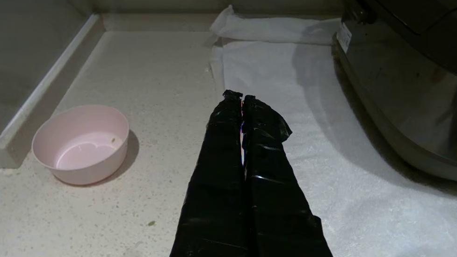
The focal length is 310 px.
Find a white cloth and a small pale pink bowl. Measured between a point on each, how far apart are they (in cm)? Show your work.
White cloth: pixel (416, 226), depth ≈ 33.1 cm
Small pale pink bowl: pixel (81, 139), depth ≈ 42.5 cm
Offset in the image plane ≈ 41.6 cm
Depth offset = 42.5 - 33.1 = 9.4 cm
Total distance = √(offset in the image plane² + depth offset²) = √(41.6² + 9.4²) = 42.6 cm
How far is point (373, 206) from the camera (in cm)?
35.0
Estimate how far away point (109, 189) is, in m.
0.375
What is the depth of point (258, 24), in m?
0.625
